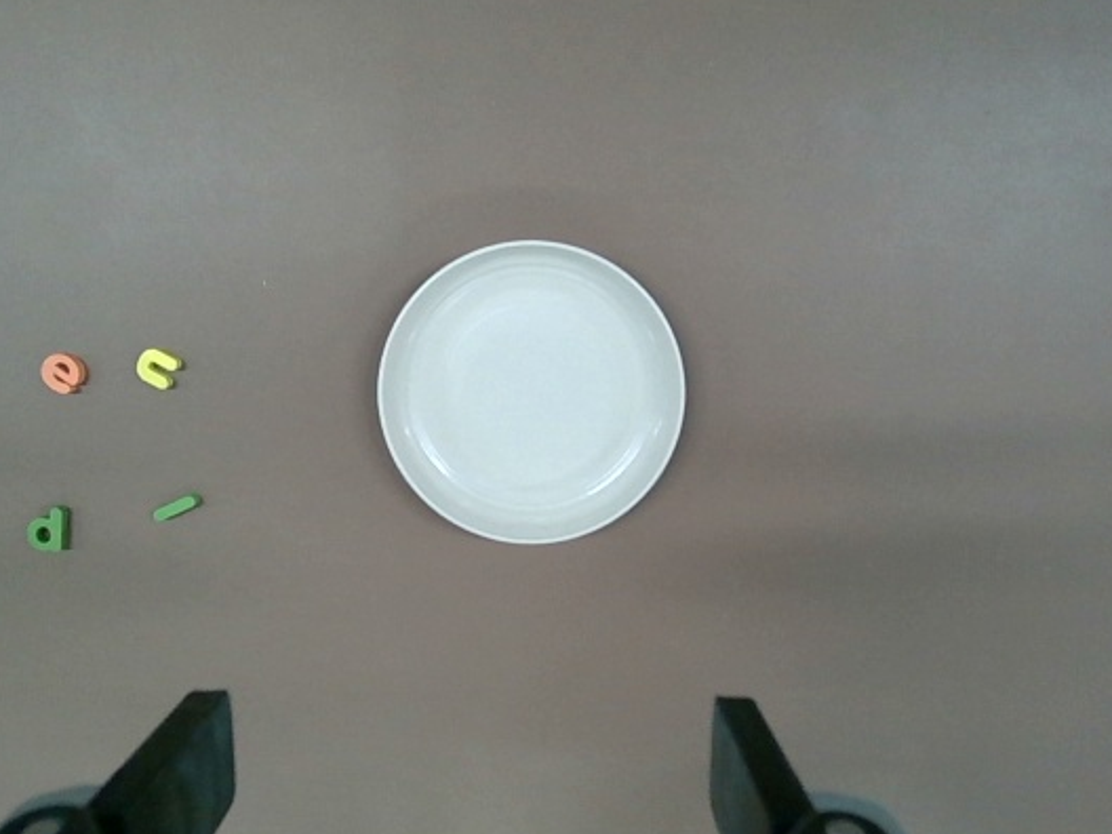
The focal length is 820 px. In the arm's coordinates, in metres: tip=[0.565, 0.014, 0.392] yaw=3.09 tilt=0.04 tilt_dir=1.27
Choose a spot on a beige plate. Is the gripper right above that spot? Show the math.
Beige plate: at (529, 392)
Spot straight below the gripper: (518, 415)
Error right in the image ~ 0.007 m
Error up in the image ~ 0.015 m
Image right, in the arm's axes = (cos(yaw), sin(yaw)) = (cos(3.09), sin(3.09)) = (-0.999, 0.052)
Image up, in the arm's axes = (-sin(yaw), cos(yaw)) = (-0.052, -0.999)
Move = error right * image right + error up * image up = 0.007 * (-0.999, 0.052) + 0.015 * (-0.052, -0.999) = (-0.008, -0.015) m
New position = tip + move = (0.565, 0.014) + (-0.008, -0.015) = (0.557, -0.001) m
Distance to move = sqrt((-0.008)**2 + (-0.015)**2) = 0.017 m
Lined up (within 0.02 m)? 0.017 < 0.02, so yes
